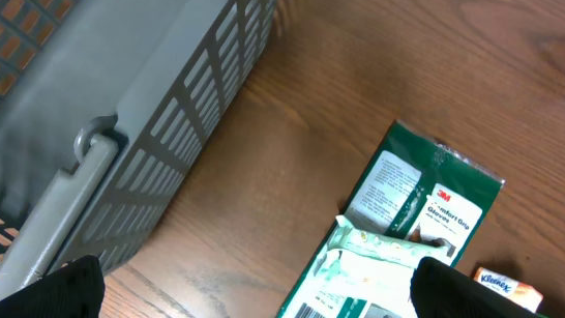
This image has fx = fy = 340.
> What's the straight-line gap from fingertip to the grey basket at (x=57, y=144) in millimetres? A rough figure will do.
about 380 mm
> how far r the fingers from the green-and-white pack
In millimetres, please. A rough figure will do.
about 346 mm
